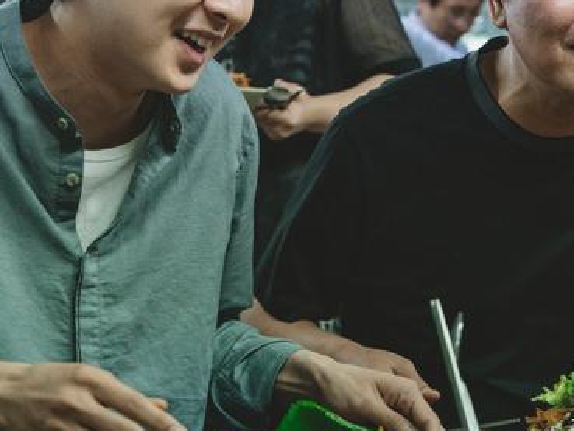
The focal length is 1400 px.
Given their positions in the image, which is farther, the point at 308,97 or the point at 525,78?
the point at 308,97

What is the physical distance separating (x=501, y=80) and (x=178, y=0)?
0.74 meters

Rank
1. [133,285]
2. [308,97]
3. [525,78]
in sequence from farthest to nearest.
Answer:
[308,97]
[525,78]
[133,285]

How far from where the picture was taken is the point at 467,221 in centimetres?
218

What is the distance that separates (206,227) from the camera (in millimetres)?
1906

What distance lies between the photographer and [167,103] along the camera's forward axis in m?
1.87

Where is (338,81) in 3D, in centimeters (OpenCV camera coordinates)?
(11, -28, 291)

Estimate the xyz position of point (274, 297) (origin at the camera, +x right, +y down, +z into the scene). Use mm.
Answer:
(-19, 130, 2225)

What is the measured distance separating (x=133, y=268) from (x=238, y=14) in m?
0.35

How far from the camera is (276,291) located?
7.30ft

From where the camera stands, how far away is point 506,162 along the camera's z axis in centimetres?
219

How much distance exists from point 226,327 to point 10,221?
387 mm

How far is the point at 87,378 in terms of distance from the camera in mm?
1370

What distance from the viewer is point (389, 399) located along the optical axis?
5.53ft

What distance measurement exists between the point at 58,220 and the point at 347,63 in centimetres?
126

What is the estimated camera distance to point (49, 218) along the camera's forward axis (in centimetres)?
173

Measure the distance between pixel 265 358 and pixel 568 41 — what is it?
70 centimetres

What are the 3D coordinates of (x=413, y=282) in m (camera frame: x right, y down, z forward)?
(0.20, 0.10, 2.18)

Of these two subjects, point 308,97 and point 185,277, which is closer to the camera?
point 185,277

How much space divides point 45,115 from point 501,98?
81cm

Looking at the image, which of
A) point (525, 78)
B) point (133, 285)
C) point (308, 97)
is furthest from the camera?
point (308, 97)

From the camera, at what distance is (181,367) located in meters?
1.86
